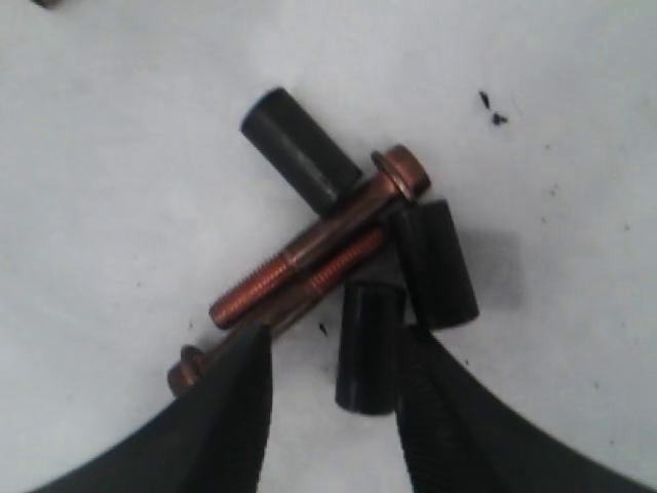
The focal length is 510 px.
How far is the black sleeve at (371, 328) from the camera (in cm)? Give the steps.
Real size ≈ 3.6 cm
Endpoints: (364, 414), (376, 282)
Size in pixels = √((376 − 364)² + (414 − 282)²) = 133 px
Distance from the camera = focal length × real size / size in pixels = 510 × 3.6 / 133 = 13.8 cm
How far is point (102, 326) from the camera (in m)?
0.152
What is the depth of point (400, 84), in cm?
15.6
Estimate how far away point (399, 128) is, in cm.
15.6
